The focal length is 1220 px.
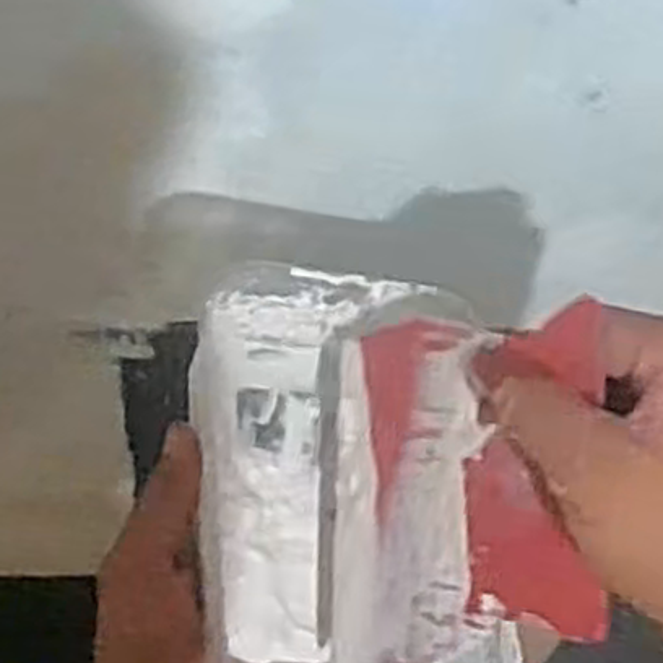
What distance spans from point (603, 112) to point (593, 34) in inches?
1.86

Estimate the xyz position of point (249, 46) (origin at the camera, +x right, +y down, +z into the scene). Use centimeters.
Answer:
(-3.3, -11.2, 50.6)

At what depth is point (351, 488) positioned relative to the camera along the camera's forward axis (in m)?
0.435

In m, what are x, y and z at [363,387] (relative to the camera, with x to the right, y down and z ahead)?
(0.012, 0.021, 0.456)

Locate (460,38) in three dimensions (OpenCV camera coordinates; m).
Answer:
(0.051, -0.115, 0.508)

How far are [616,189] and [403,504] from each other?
0.232 metres

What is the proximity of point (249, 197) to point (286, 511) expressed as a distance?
186 millimetres

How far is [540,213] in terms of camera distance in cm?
59.6

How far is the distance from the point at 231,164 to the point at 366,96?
0.241 feet

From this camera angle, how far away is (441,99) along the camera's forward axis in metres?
0.537

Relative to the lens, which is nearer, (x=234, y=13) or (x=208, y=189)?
(x=234, y=13)

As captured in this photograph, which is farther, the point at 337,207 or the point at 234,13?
the point at 337,207

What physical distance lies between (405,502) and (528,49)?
20.3 centimetres

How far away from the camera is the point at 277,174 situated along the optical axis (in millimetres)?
573

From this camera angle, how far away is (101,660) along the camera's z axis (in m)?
0.412

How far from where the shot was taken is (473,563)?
0.390 meters

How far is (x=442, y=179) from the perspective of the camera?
0.578 meters

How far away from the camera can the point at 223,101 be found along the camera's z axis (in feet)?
1.753

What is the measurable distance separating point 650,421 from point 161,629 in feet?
0.590

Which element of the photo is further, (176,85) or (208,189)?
(208,189)

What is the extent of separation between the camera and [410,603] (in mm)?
403
